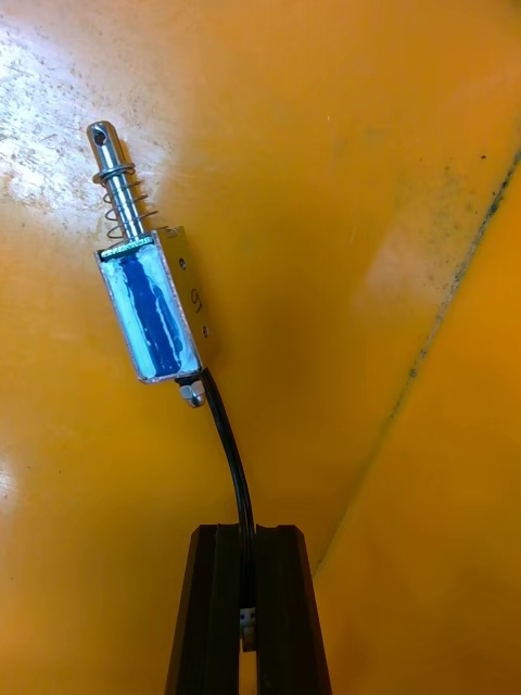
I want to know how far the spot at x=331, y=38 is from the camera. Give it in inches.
Roughly 3.8 in.
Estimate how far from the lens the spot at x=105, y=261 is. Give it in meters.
I'd estimate 0.086 m.
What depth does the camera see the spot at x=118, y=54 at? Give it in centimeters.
Roughly 9.0 cm.
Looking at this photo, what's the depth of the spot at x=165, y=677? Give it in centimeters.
Roughly 13.4 cm from the viewpoint.
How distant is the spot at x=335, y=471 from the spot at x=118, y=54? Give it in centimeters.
About 11.8 cm apart.
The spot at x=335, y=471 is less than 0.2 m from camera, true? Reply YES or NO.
YES
